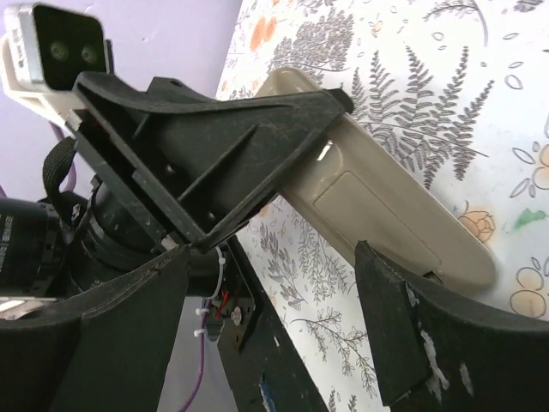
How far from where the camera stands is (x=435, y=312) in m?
0.08

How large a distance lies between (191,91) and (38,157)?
46.8 centimetres

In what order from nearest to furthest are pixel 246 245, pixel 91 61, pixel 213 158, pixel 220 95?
pixel 213 158, pixel 91 61, pixel 246 245, pixel 220 95

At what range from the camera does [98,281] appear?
0.20m

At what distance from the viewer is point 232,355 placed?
37.0 cm

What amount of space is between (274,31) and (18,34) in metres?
0.29

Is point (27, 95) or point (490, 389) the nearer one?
point (490, 389)

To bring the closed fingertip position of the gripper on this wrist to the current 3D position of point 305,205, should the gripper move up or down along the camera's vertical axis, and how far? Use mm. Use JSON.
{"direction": "up", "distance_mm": 21}

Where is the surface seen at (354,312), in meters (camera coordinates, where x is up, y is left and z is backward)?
(-0.066, -0.052, -0.218)

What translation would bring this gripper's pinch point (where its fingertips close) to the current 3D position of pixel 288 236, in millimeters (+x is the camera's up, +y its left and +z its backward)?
(-5, -14, -153)

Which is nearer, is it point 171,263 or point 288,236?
point 171,263

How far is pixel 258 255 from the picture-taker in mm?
348

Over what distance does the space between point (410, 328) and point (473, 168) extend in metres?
0.11

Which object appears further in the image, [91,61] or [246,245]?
[246,245]

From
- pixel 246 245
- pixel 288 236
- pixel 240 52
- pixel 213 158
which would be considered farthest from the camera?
pixel 240 52

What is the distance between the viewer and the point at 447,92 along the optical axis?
0.593ft

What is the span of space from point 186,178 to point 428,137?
0.437 feet

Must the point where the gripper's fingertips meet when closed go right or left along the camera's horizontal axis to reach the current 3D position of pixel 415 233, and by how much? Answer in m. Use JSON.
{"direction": "right", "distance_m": 0.061}

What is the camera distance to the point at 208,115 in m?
0.15

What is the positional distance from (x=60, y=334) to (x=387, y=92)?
220 millimetres

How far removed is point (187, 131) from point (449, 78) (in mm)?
142

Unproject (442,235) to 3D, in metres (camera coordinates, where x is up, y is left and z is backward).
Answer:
(-0.011, -0.070, -0.140)

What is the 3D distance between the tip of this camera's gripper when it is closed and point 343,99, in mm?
78

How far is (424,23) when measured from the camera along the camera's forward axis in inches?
7.92

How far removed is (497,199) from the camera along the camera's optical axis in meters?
0.15

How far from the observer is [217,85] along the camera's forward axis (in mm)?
593

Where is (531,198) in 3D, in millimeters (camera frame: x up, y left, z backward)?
(5, -107, -139)
